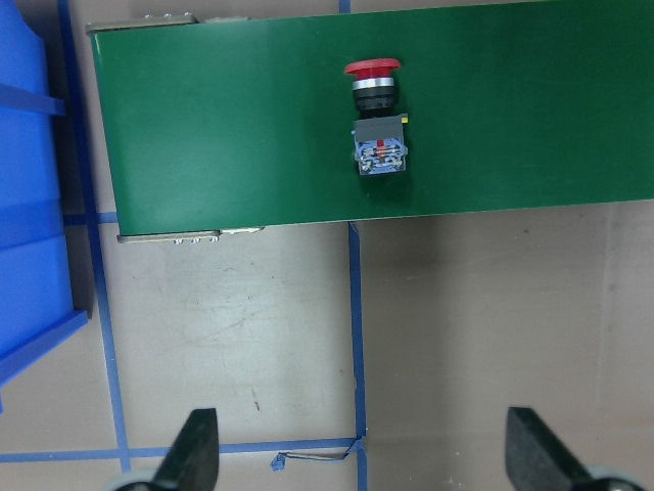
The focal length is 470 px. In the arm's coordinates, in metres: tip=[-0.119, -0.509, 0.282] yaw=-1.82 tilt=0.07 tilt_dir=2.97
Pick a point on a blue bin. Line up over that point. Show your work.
Blue bin: at (39, 317)
Going straight down, the gripper lands at: (341, 257)
Gap right in the picture ≈ -0.246 m
Gap up in the picture ≈ -0.034 m
Picture right, in the arm's axes = (cos(yaw), sin(yaw)) = (cos(-1.82), sin(-1.82)) = (-0.247, -0.969)
Picture up, in the arm's axes = (-sin(yaw), cos(yaw)) = (0.969, -0.247)
Move = gap right × picture right + gap up × picture up = -0.246 × (-0.247, -0.969) + (-0.034) × (0.969, -0.247) = (0.028, 0.247) m
Goal = tip + move = (-0.119, -0.509) + (0.028, 0.247) = (-0.091, -0.262) m
Distance to move = √(0.028² + 0.247²) = 0.249 m
Lined up before the move (within 0.02 m)? 0.249 ≥ 0.02, so no
